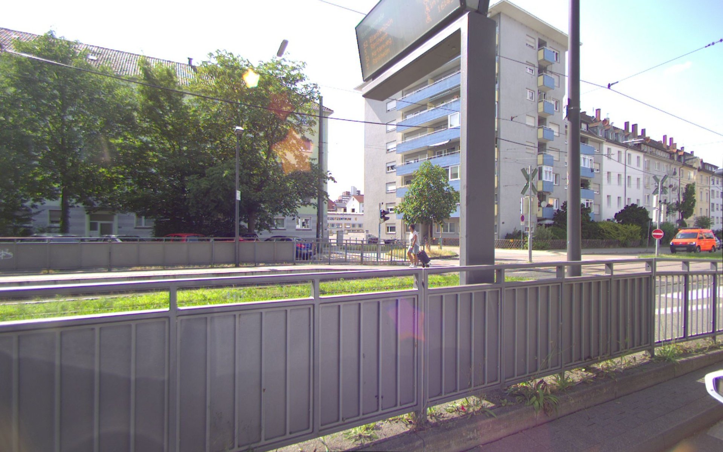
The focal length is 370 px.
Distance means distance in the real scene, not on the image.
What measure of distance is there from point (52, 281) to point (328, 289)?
20.7 feet

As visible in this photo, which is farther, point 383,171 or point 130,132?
point 383,171

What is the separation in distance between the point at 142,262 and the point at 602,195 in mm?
56799

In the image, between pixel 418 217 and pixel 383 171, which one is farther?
pixel 383 171

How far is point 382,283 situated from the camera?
10.2m

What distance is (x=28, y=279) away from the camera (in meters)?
8.33

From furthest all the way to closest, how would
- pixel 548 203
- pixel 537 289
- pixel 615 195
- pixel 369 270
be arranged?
pixel 615 195 → pixel 548 203 → pixel 369 270 → pixel 537 289

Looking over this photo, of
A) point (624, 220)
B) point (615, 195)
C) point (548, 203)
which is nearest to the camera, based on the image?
point (548, 203)

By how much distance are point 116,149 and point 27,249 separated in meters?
11.6

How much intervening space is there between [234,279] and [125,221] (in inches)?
1120

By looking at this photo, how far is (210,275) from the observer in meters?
10.1

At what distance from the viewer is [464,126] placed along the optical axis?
9.19ft

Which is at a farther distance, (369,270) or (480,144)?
(369,270)

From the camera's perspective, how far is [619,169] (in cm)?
5440

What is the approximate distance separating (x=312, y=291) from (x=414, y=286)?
2642 millimetres

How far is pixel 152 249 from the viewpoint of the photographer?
38.1 ft

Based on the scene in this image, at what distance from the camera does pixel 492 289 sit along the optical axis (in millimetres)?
9016

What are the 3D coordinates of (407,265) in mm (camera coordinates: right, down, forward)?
(1571, 1295, 13479)

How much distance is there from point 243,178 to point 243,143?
3.20 m

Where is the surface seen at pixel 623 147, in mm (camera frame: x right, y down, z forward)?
(38335, -11632, 54924)

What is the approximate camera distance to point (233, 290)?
8572mm

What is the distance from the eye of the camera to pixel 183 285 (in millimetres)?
9736

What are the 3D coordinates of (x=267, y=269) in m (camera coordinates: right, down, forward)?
(-2.84, 1.14, 10.86)
